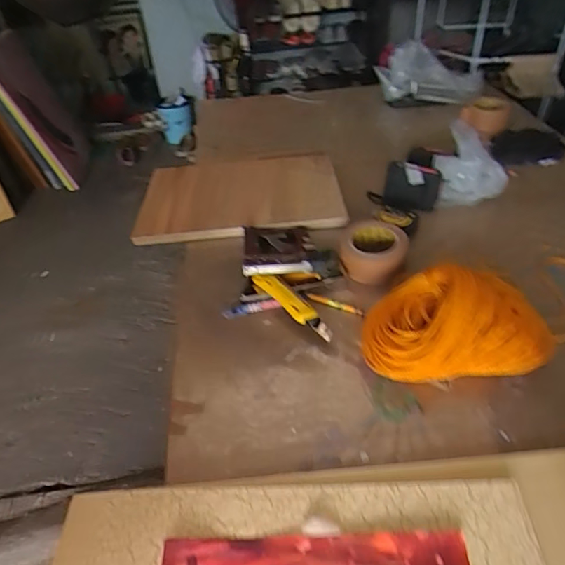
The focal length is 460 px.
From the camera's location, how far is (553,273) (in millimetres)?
739

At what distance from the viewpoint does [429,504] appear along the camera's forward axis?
474 mm

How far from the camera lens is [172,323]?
1771mm

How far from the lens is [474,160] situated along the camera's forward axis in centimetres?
87.3

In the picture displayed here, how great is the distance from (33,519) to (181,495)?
3.298ft

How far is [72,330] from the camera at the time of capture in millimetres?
1793

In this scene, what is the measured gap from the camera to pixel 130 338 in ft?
5.682

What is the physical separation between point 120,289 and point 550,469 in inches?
67.91

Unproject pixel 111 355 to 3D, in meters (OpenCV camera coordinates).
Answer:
(-0.621, 0.266, 1.677)

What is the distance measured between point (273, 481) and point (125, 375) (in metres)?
1.230

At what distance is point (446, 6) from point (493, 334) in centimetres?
247.5

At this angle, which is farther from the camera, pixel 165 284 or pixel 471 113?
pixel 165 284

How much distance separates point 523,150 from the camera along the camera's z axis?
1.075 metres

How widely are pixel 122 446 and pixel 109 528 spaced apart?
100.3 centimetres

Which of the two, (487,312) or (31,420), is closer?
(487,312)

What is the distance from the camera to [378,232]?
0.792 meters

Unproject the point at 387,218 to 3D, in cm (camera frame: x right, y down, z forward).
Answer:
(18.6, -11.3, 81.6)

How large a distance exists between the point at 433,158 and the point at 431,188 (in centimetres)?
6.5

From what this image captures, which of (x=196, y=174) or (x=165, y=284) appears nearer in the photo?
(x=196, y=174)

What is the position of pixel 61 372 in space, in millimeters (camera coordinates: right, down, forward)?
(-786, 320, 1640)

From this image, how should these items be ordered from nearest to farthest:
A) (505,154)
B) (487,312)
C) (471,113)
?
1. (487,312)
2. (505,154)
3. (471,113)

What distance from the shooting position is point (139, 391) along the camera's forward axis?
1558 millimetres

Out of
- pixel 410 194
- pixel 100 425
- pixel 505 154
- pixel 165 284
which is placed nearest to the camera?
pixel 410 194
